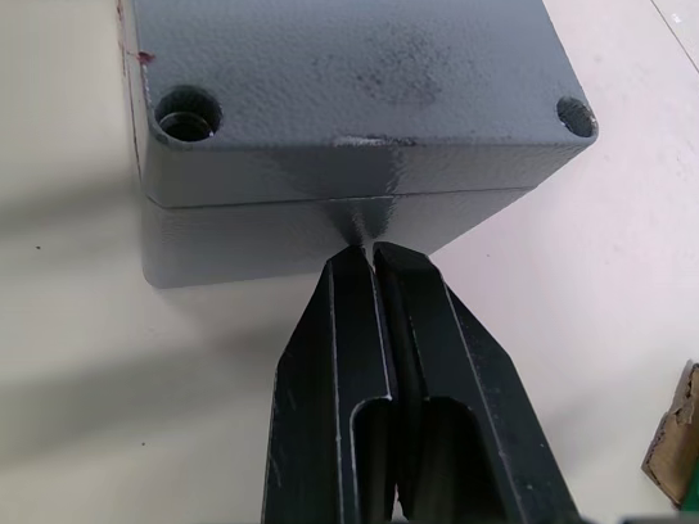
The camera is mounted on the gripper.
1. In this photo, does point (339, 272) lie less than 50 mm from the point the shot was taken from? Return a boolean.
False
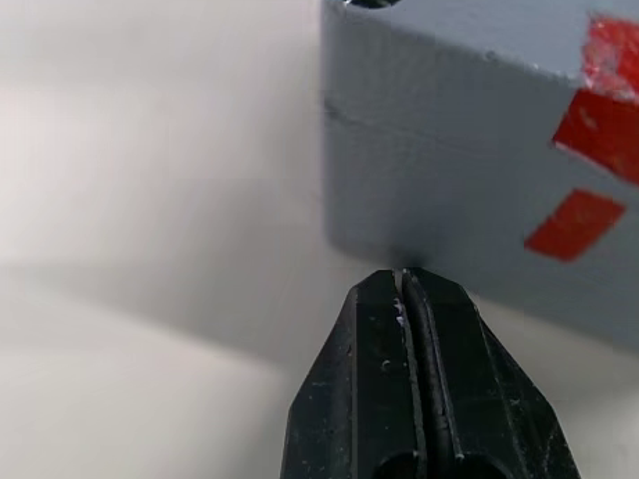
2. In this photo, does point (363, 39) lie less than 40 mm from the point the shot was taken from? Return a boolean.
False
